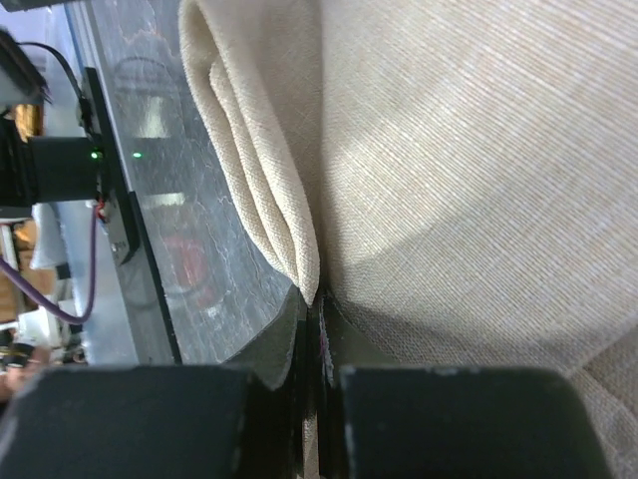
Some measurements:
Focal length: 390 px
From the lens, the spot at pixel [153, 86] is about 278 mm away.
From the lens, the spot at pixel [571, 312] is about 87 mm away.
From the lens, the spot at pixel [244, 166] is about 140 mm away.
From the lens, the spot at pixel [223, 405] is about 32 mm away.
